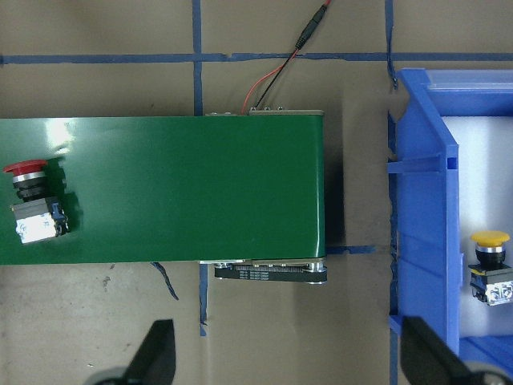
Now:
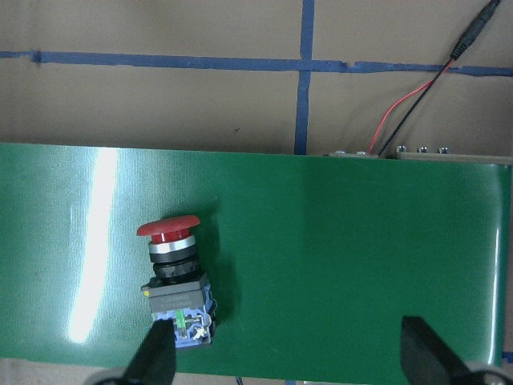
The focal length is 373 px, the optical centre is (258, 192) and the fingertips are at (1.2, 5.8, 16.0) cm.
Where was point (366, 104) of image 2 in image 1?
[241, 82]
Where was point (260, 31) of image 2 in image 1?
[163, 35]
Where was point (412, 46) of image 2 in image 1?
[270, 41]
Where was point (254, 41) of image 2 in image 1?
[160, 41]
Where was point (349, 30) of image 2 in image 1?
[226, 31]
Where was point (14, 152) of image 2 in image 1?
out of view
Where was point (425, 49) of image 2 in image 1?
[279, 43]
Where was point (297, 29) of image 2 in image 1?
[190, 32]
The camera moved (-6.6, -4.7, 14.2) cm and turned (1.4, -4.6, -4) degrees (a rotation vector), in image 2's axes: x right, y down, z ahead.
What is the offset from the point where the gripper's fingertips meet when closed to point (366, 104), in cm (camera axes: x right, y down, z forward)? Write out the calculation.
In image 1: (241, 82)
Lens distortion: small
With the camera's turn undone = (241, 82) rotated by (-1.4, 4.6, 4) degrees = (278, 92)
Disparity in x = 278 - 366 = -88 px
Pixels from centre = 278 - 258 = 20 px
Depth = (focal length × move right - pixels from centre × move ahead) / disparity = (373 × (-6.6) - 20 × 14.2) / (-88) = (-2461.8 - 284) / (-88) = -2745.8 / (-88) = 31.2 cm
Right of the camera = (x - centre x) × depth / focal length = (366 - 258) × 31.2 / 373 = 9.0 cm
Down from the camera = (y - centre y) × depth / focal length = (104 - 192) × 31.2 / 373 = -7.4 cm
From the fingertips = (right, down, depth) - fingertips = (9.0, -7.4, 31.2) - (1.2, 5.8, 16.0) = (7.8, -13.2, 15.2) cm
Between the fingers? no
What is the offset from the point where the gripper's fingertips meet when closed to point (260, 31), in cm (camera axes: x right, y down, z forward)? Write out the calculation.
In image 1: (163, 35)
Lens distortion: small
With the camera's turn undone = (163, 35) rotated by (-1.4, 4.6, 4) degrees = (206, 43)
Disparity in x = 206 - 260 = -54 px
Pixels from centre = 206 - 258 = -52 px
Depth = (focal length × move right - pixels from centre × move ahead) / disparity = (373 × (-6.6) - (-52) × 14.2) / (-54) = (-2461.8 - (-738.4)) / (-54) = -1723.4 / (-54) = 31.9 cm
Right of the camera = (x - centre x) × depth / focal length = (260 - 258) × 31.9 / 373 = 0.2 cm
Down from the camera = (y - centre y) × depth / focal length = (31 - 192) × 31.9 / 373 = -13.8 cm
From the fingertips = (right, down, depth) - fingertips = (0.2, -13.8, 31.9) - (1.2, 5.8, 16.0) = (-1.0, -19.6, 15.9) cm
Between the fingers? no
